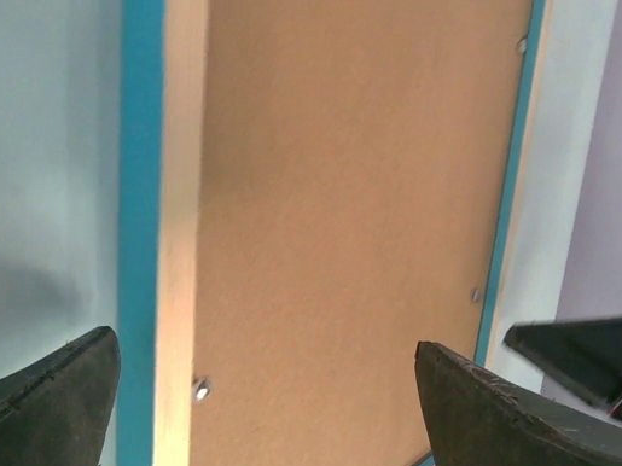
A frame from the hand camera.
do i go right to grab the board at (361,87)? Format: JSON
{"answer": true}
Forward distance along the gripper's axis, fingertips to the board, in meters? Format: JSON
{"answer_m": 0.142}
